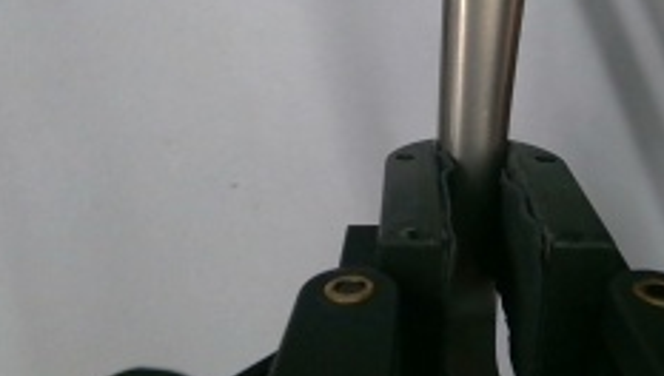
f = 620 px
foreground pick, the point at x=577, y=229 vs the point at x=72, y=126 = the point at x=577, y=229
more remote of the point at x=138, y=112 and the point at x=337, y=320 = the point at x=138, y=112
the point at x=371, y=61 depth from viewpoint = 159 mm
camera range to the point at x=101, y=143 = 169 mm
